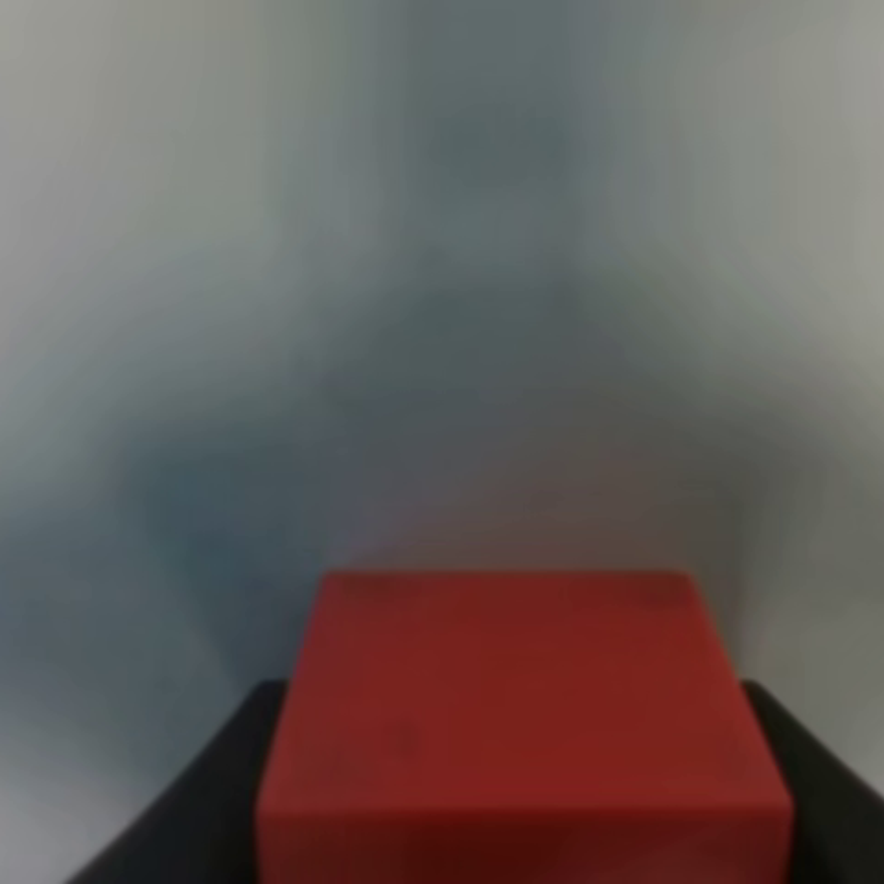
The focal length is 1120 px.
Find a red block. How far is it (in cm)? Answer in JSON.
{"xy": [490, 728], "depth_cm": 9.5}
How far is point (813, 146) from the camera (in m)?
0.100
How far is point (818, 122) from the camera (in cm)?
9.9
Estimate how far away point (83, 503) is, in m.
0.113
